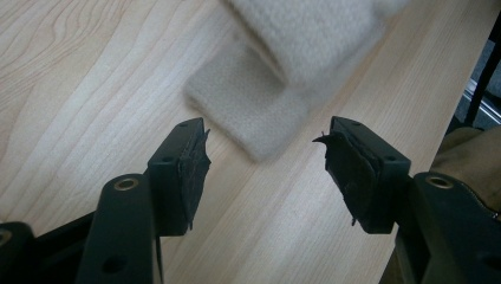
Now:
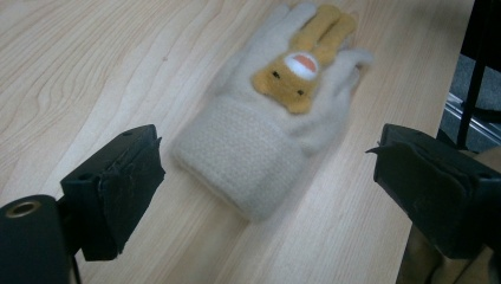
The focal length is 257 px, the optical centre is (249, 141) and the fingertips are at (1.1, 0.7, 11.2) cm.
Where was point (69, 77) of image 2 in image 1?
[85, 8]
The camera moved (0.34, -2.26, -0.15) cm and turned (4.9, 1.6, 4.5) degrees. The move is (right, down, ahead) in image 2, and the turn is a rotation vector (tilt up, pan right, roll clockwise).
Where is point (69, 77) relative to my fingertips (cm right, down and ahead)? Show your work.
Same point in image 1: (85, 8)
Lens distortion: small
With the camera's turn undone = (85, 8) rotated by (-4.9, -1.6, -4.5) degrees = (72, 46)
Disparity in y = 46 - 77 = -31 px
Pixels from centre = 46 - 141 = -95 px
Depth = (focal length * move down - pixels from centre * move ahead) / disparity = (257 * (-2.26) - (-95) * (-0.15)) / (-31) = (-580.82 - 14.25) / (-31) = -595.07 / (-31) = 19.2 cm
Right of the camera ~ -13.6 cm
Down from the camera ~ -4.8 cm
From the fingertips = (right, down, depth) - fingertips = (-13.6, -4.8, 19.2) - (1.1, 0.7, 11.2) = (-14.7, -5.5, 8.0) cm
Between the fingers? no
